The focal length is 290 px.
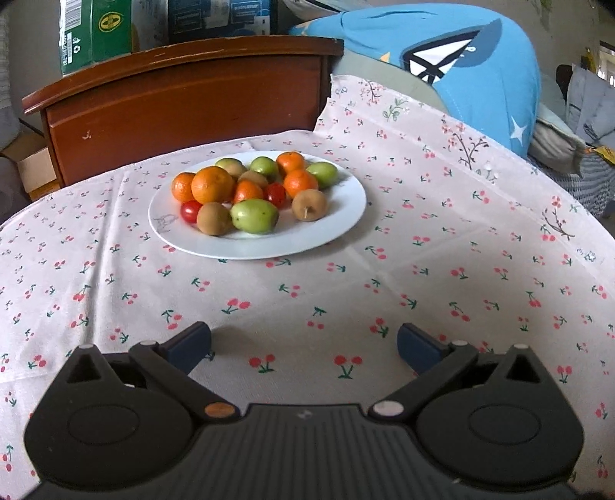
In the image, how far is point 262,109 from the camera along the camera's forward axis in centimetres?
39.6

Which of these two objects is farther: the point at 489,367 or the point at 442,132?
the point at 442,132

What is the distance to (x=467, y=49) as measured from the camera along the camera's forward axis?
0.621 ft

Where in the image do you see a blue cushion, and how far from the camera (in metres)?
(461, 65), 0.204 metres

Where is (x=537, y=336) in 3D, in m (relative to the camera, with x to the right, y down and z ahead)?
(0.161, 0.054, 0.143)

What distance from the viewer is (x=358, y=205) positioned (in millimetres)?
245

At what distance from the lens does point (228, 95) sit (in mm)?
360

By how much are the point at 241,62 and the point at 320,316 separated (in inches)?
14.53

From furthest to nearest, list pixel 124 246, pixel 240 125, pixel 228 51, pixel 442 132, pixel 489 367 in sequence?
pixel 240 125, pixel 228 51, pixel 442 132, pixel 124 246, pixel 489 367

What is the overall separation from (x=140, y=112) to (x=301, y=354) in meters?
0.38

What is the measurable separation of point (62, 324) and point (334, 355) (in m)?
0.19

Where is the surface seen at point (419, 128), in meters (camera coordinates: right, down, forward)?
(0.132, -0.148, 0.283)

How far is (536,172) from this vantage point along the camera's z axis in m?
0.19

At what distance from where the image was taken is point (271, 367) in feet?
0.46

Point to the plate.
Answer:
(327,234)

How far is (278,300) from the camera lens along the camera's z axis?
175 mm

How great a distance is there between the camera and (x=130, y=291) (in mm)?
179

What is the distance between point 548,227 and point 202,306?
30.0 centimetres

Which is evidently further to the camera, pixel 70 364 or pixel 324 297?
pixel 324 297
